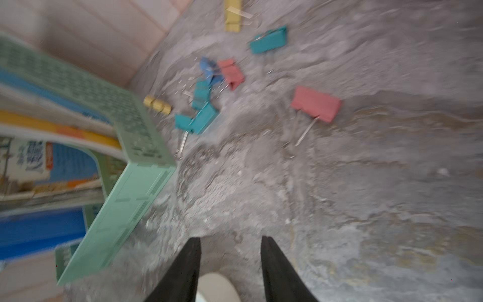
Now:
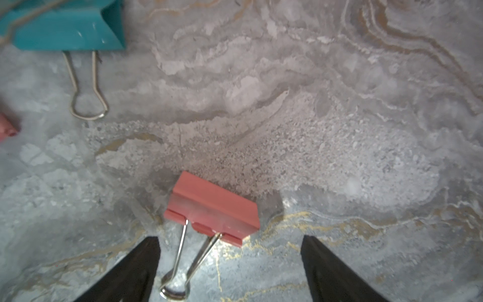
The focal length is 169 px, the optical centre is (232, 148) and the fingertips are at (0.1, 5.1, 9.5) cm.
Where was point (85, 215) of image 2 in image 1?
[256, 112]
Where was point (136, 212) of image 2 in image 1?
[277, 110]
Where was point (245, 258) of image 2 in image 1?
[334, 137]
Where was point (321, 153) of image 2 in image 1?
[394, 69]
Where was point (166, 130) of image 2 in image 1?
[296, 73]
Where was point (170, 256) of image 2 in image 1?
[289, 133]
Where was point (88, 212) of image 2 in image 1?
[258, 110]
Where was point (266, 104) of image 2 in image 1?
[352, 50]
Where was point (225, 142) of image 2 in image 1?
[325, 73]
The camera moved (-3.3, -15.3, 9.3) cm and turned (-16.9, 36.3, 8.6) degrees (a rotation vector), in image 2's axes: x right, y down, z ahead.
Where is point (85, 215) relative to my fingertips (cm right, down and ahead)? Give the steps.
Same point in image 1: (256, 112)
Lens distortion: small
With the camera's turn undone = (256, 112) rotated by (16.9, -36.3, -8.6) degrees = (124, 48)
Disparity in y = 48 − 215 = -167 px
Pixels from centre = 48 − 148 = -100 px
Depth = (focal length × move down − pixels from centre × move ahead) / disparity = (169 × (-15.3) − (-100) × 9.3) / (-167) = (-2585.7 − (-930)) / (-167) = -1655.7 / (-167) = 9.9 cm
Right of the camera ≈ -8.6 cm
Down from the camera ≈ 3.7 cm
Offset = (right, down, depth) − fingertips = (-8.6, 3.7, 9.9) − (0.1, 5.1, 9.5) = (-8.7, -1.4, 0.4) cm
Between the fingers? no
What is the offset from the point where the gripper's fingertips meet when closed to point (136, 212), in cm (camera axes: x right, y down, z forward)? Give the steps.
Same point in image 1: (277, 110)
Lens distortion: small
With the camera's turn undone = (277, 110) rotated by (16.9, -36.3, -8.6) degrees = (152, 48)
Disparity in y = 48 − 212 = -164 px
Pixels from centre = 48 − 148 = -100 px
Depth = (focal length × move down − pixels from centre × move ahead) / disparity = (169 × (-15.3) − (-100) × 9.3) / (-164) = (-2585.7 − (-930)) / (-164) = -1655.7 / (-164) = 10.1 cm
Right of the camera ≈ -5.7 cm
Down from the camera ≈ 3.5 cm
Offset = (right, down, depth) − fingertips = (-5.7, 3.5, 10.1) − (0.1, 5.1, 9.5) = (-5.8, -1.6, 0.6) cm
Between the fingers? no
